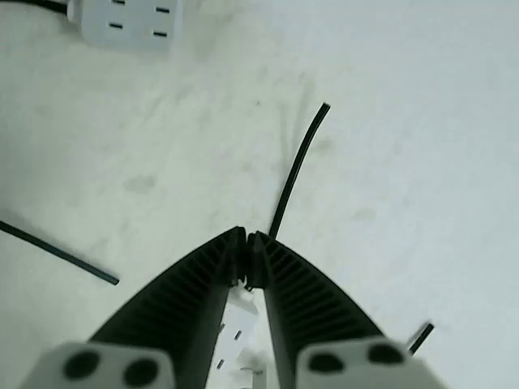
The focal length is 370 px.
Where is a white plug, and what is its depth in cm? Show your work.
Pixel: (128, 24)
Edges: (79, 25), (180, 25)
Apparent size = 180 - 79 = 101 px
True size ≈ 5.5 cm
Distance from the camera = focal length · true size / apparent size = 370 · 5.5 / 101 = 20.1 cm
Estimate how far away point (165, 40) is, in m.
0.220
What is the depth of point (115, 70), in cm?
21.7
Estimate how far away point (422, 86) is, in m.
0.265
